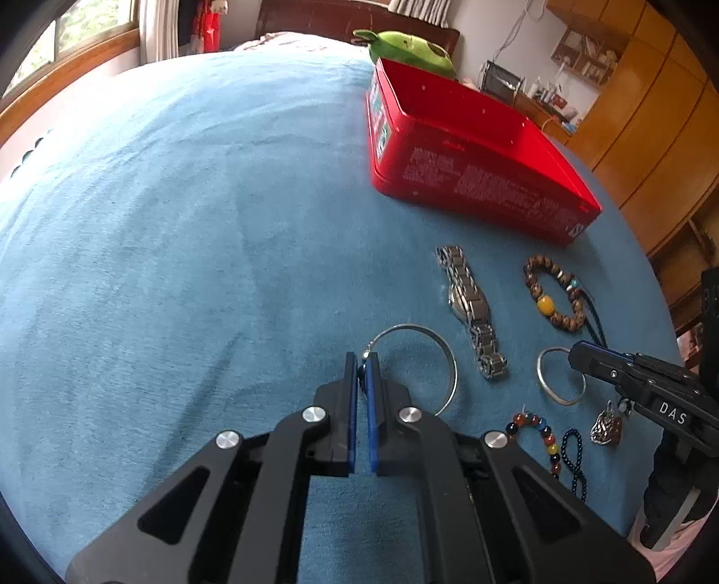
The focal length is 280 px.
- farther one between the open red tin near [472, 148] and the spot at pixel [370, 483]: The open red tin near [472, 148]
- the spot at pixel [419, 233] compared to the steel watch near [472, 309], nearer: The steel watch near [472, 309]
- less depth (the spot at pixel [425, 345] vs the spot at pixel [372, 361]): The spot at pixel [372, 361]
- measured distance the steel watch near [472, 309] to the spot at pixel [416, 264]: 4.6 centimeters
